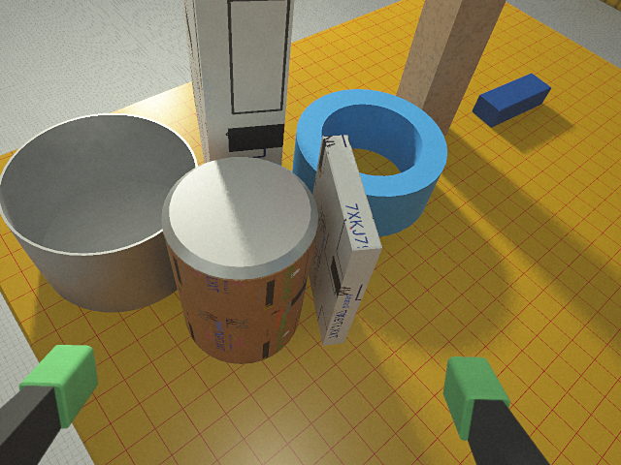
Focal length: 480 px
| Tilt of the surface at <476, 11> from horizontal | 90° |
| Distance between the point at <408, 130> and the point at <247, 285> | 21.9 centimeters |
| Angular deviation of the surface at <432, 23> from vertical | 0° |
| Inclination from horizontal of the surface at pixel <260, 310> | 90° |
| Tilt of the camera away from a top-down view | 36° |
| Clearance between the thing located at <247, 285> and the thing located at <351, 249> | 1.0 centimeters |
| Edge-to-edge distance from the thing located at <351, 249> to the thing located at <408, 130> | 1.9 centimeters |
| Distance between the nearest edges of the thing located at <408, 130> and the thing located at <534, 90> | 9.5 centimeters |
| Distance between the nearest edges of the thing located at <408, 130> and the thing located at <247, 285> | 5.6 centimeters |
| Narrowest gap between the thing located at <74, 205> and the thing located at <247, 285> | 0.7 centimeters |
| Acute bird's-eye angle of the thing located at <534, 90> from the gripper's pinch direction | 35° |
